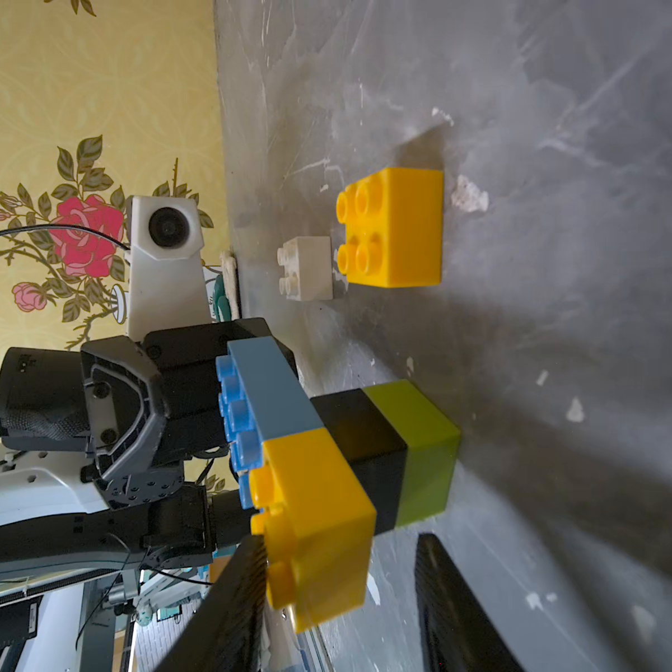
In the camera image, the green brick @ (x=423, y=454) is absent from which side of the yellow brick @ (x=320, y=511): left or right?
left
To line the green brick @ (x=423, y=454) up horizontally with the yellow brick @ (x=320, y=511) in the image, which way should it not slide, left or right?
right
